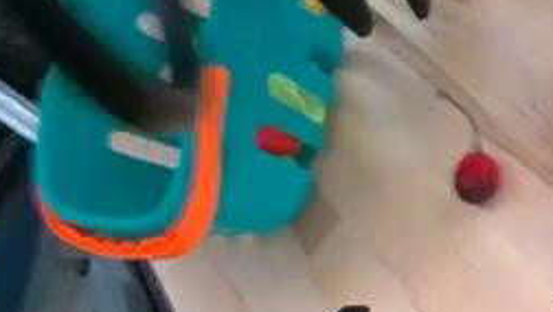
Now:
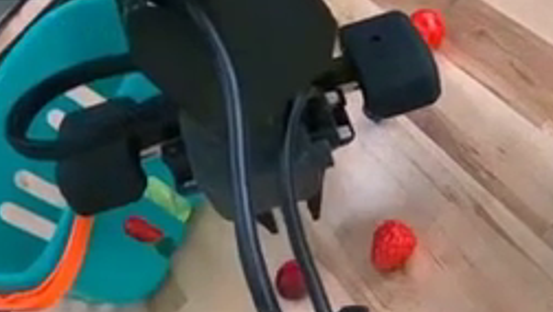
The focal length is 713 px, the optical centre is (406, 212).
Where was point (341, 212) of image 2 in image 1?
[520, 81]
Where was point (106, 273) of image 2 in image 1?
[242, 198]
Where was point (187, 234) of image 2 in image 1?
[328, 137]
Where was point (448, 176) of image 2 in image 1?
out of view
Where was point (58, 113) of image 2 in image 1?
[150, 17]
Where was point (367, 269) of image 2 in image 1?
out of view
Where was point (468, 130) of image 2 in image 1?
out of view
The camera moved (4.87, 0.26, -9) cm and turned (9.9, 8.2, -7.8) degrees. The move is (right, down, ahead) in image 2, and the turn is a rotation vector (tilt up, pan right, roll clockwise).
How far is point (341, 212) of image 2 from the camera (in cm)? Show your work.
Match in image 1: (520, 81)
Lens distortion: small
With the camera's turn undone = (520, 81) rotated by (-9.9, -8.2, 7.8) degrees = (424, 216)
Shift in x = 424 - 341 = 83 px
Pixels from centre = 424 - 406 = 18 px
Depth = (focal length * move right - pixels from centre * move ahead) / shift = (713 * 4.87 - 18 * (-9)) / 83 = (3472.31 - (-162)) / 83 = 3634.31 / 83 = 43.8 cm
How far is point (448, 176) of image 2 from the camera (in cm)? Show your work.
Match in image 1: out of view, so can't triangulate
Depth: about 40.6 cm
